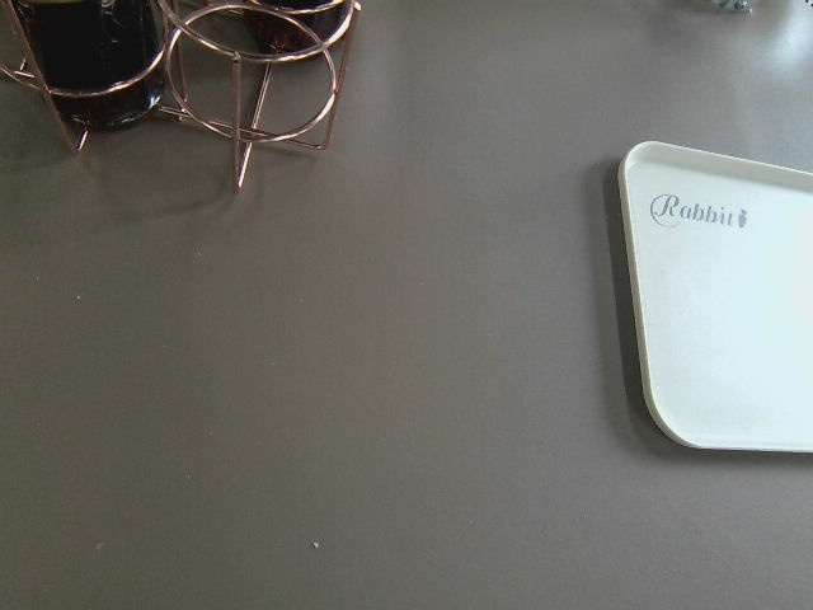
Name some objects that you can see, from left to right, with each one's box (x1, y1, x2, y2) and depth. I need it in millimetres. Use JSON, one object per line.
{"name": "copper wire rack", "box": [0, 0, 361, 191], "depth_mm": 375}
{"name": "dark glass bottle", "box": [15, 0, 163, 128], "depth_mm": 276}
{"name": "dark glass bottle", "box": [245, 0, 343, 55], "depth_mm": 368}
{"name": "white tray", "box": [620, 142, 813, 451], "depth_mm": 436}

